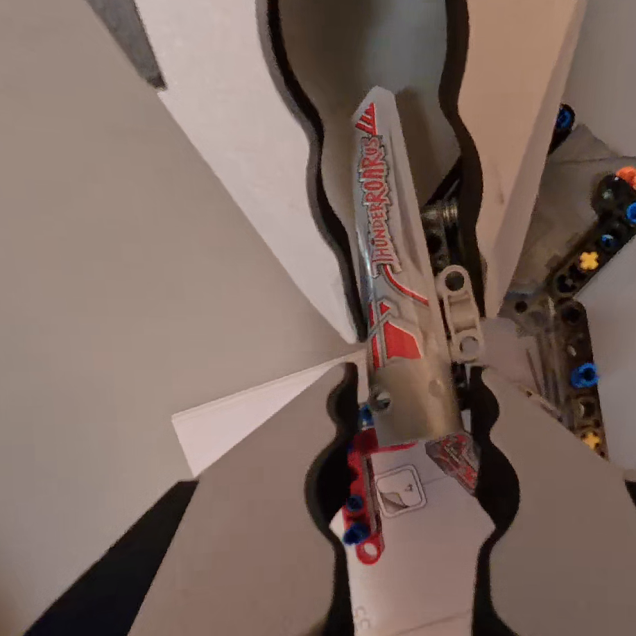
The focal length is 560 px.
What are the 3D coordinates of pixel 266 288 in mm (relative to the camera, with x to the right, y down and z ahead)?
(-15, -8, 195)

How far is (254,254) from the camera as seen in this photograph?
0.645ft

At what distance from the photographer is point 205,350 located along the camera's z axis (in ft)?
0.649

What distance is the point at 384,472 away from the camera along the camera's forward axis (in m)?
0.185

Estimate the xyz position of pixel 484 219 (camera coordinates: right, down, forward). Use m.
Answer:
(0.035, -0.020, 0.117)

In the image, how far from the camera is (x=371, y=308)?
0.141 m

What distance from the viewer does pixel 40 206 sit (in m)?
0.208

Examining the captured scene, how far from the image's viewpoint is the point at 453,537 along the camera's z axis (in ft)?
0.588

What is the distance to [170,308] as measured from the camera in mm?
200

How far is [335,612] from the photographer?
0.068m

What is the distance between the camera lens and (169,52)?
0.362 ft

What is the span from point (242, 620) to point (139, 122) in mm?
172

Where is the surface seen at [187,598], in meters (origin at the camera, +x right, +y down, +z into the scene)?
(-0.017, 0.038, 0.073)
